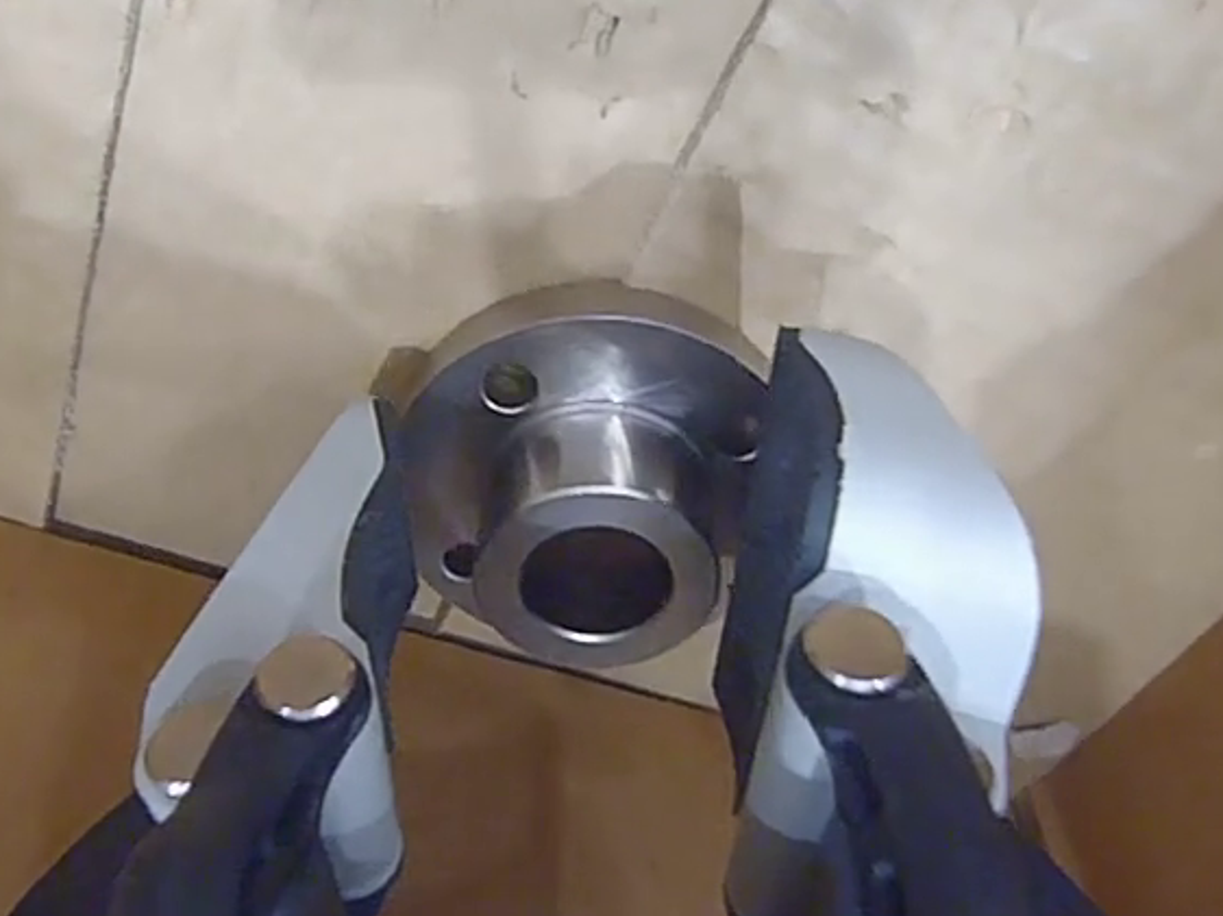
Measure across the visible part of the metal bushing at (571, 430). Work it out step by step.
Physical span: about 4.6 cm
Endpoints: (525, 650), (602, 284)
Apparent span = sqrt((602 - 525)^2 + (650 - 284)^2) = 374 px
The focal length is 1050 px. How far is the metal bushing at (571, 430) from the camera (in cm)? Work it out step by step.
Distance = focal length * physical span / apparent span = 1050 * 4.6 / 374 = 12.9 cm
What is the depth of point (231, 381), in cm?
13.4
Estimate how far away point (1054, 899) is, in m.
0.08
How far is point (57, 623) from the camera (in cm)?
13.9
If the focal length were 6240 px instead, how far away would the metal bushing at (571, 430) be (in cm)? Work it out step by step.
Distance = focal length * physical span / apparent span = 6240 * 4.6 / 374 = 76.7 cm
